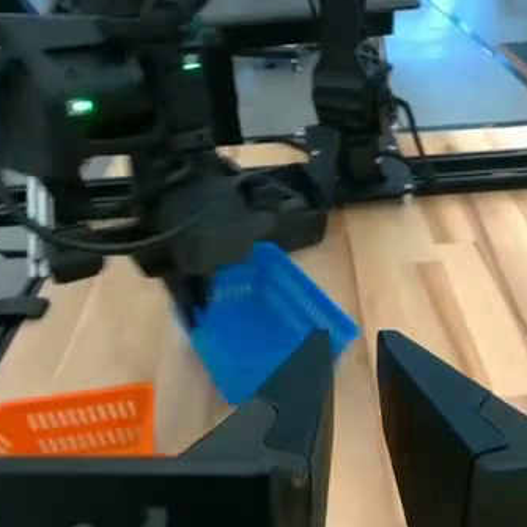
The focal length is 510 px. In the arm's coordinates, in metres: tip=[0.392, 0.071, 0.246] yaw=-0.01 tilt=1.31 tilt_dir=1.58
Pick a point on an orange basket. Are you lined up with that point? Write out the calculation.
Orange basket: pixel (93, 422)
Going straight down, the gripper lands: below the picture
Error right in the picture ≈ -0.184 m
Error up in the picture ≈ 0.153 m
Picture right, in the arm's axes = (cos(yaw), sin(yaw)) = (cos(-0.01), sin(-0.01)) = (1.000, -0.010)
Picture up, in the arm's axes = (-sin(yaw), cos(yaw)) = (0.010, 1.000)
Move = error right × picture right + error up × picture up = -0.184 × (1.000, -0.010) + 0.153 × (0.010, 1.000) = (-0.182, 0.155) m
Goal = tip + move = (0.392, 0.071) + (-0.182, 0.155) = (0.210, 0.226) m
Distance to move = √((-0.182)² + 0.155²) = 0.239 m
Lined up (within 0.02 m)? 0.239 ≥ 0.02, so no
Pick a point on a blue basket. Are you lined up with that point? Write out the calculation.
Blue basket: pixel (269, 305)
Going straight down, the gripper lands: below the picture
Error right in the picture ≈ -0.066 m
Error up in the picture ≈ 0.283 m
Picture right, in the arm's axes = (cos(yaw), sin(yaw)) = (cos(-0.01), sin(-0.01)) = (1.000, -0.010)
Picture up, in the arm's axes = (-sin(yaw), cos(yaw)) = (0.010, 1.000)
Move = error right × picture right + error up × picture up = -0.066 × (1.000, -0.010) + 0.283 × (0.010, 1.000) = (-0.063, 0.284) m
Goal = tip + move = (0.392, 0.071) + (-0.063, 0.284) = (0.329, 0.355) m
Distance to move = √((-0.063)² + 0.284²) = 0.291 m
Lined up (within 0.02 m)? 0.291 ≥ 0.02, so no
